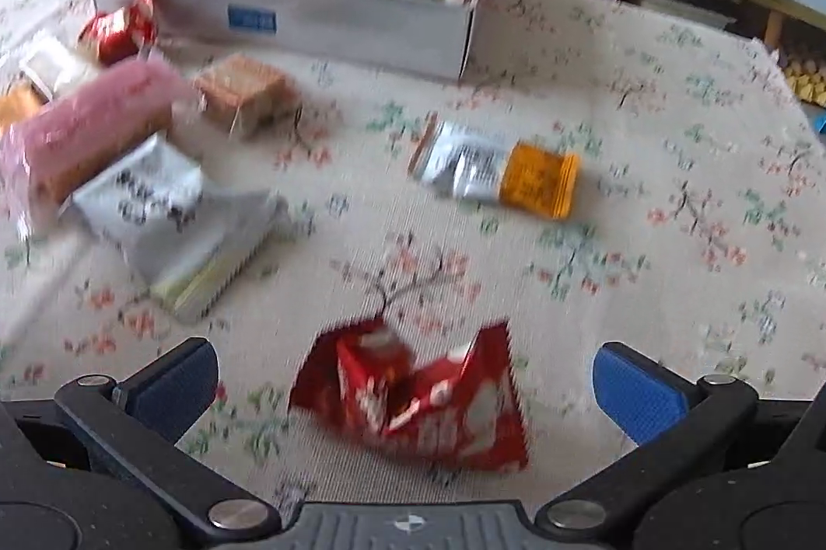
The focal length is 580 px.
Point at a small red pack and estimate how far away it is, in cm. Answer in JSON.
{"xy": [415, 396], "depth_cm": 14.8}
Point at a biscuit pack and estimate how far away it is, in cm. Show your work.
Pixel: (241, 85)
Edges: (205, 111), (283, 72)
Apparent span = sqrt((283 - 205)^2 + (111 - 72)^2) = 87 px
Real span: about 4.2 cm
Depth = focal length * real span / apparent span = 580 * 4.2 / 87 = 28.0 cm
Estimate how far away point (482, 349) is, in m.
0.15
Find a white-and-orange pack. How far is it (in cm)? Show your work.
Pixel: (498, 168)
Edges: (416, 150), (575, 192)
Apparent span = sqrt((575 - 416)^2 + (192 - 150)^2) = 164 px
Real span: about 7.6 cm
Depth = focal length * real span / apparent span = 580 * 7.6 / 164 = 26.9 cm
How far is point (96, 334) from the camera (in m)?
0.18
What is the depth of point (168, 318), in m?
0.19
